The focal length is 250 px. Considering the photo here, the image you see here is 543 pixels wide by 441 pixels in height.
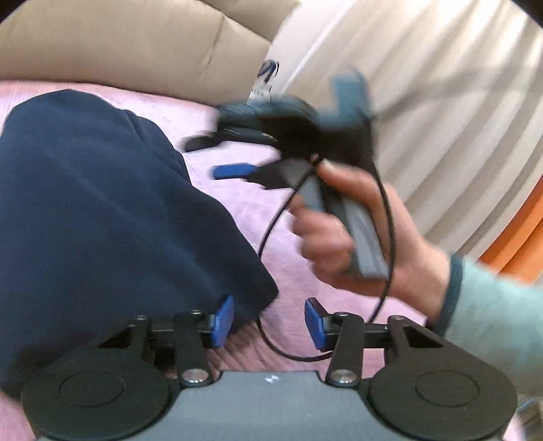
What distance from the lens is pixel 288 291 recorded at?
0.306 m

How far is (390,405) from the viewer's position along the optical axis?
4.4cm

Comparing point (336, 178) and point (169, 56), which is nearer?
point (336, 178)

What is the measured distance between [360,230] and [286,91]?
4.634 ft

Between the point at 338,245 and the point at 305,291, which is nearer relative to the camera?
the point at 338,245

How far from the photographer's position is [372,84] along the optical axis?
99.6 cm

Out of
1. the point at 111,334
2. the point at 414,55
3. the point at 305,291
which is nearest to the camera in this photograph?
the point at 111,334

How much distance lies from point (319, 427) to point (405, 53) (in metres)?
1.391

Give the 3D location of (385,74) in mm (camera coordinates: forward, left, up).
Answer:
(942, -556, 794)

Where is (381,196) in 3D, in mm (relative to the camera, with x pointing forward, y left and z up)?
(179, -85, 32)

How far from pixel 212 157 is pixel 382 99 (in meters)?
0.959

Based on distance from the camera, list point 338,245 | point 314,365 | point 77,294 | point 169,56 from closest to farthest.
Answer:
point 77,294
point 338,245
point 314,365
point 169,56

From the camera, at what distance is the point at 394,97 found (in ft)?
3.120

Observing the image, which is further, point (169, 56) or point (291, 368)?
point (169, 56)

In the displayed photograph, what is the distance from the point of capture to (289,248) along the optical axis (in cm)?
38.7

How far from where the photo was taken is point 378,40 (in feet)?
2.956

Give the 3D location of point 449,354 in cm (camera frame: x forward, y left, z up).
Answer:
(5.8, -5.6, -3.6)

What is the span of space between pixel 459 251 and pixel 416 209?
0.987 feet

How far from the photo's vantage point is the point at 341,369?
0.062 metres

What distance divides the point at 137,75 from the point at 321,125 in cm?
62.2

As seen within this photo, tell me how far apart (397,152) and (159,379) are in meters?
1.235

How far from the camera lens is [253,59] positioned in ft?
2.565

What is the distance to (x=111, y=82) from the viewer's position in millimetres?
459
